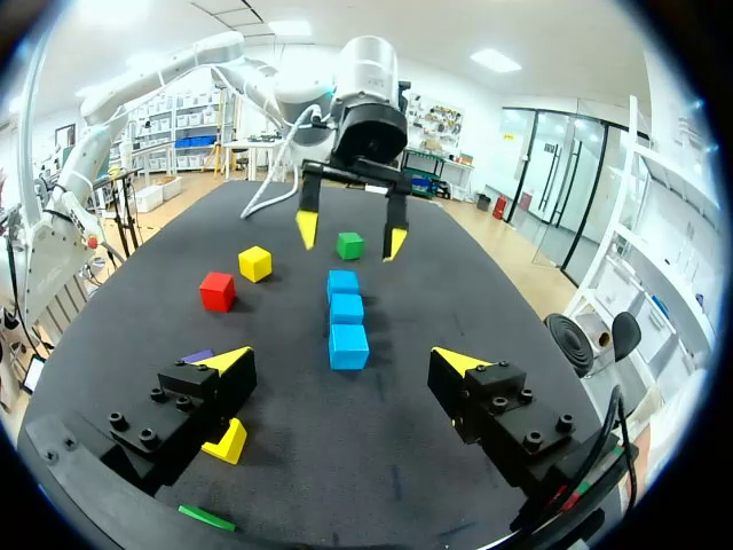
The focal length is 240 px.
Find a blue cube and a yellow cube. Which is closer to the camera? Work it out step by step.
Blue cube: at (347, 340), depth ≈ 19.7 cm
Yellow cube: at (255, 260), depth ≈ 27.3 cm
Compare the depths: 19.7 < 27.3
Closer: blue cube
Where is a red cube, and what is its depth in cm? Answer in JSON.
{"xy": [218, 287], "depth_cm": 22.2}
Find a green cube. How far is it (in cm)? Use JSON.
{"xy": [349, 245], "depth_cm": 35.3}
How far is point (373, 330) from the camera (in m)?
0.252
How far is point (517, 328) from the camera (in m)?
0.279
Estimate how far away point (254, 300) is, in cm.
25.9
